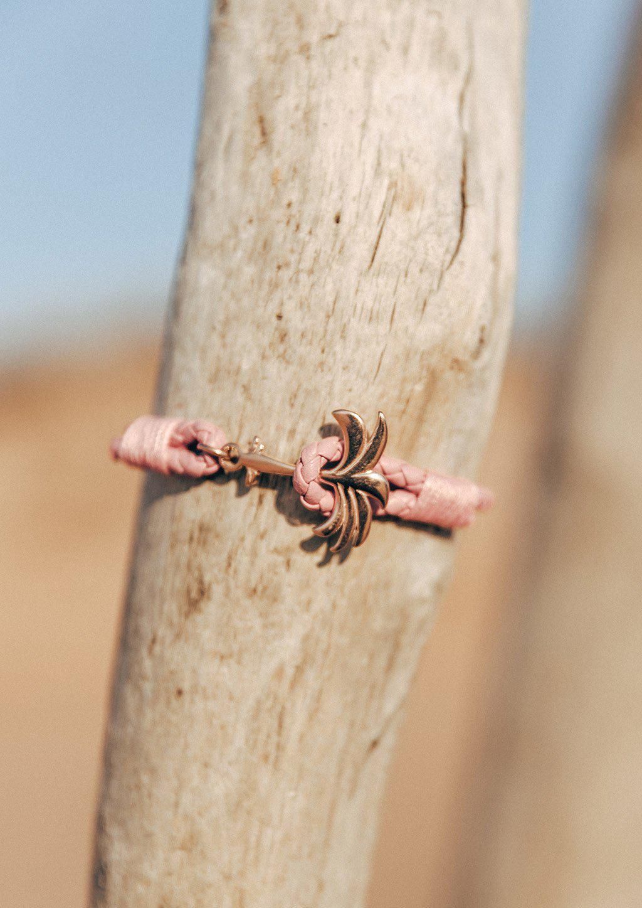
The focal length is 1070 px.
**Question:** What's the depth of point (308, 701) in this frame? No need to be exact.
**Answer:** 7 inches.

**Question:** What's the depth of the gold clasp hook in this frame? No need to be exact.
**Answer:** 7 inches.

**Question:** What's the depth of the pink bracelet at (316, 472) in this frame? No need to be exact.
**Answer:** 7 inches.

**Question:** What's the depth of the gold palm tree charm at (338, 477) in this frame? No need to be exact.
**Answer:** 7 inches.

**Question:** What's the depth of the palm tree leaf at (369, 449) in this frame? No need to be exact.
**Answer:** 7 inches.

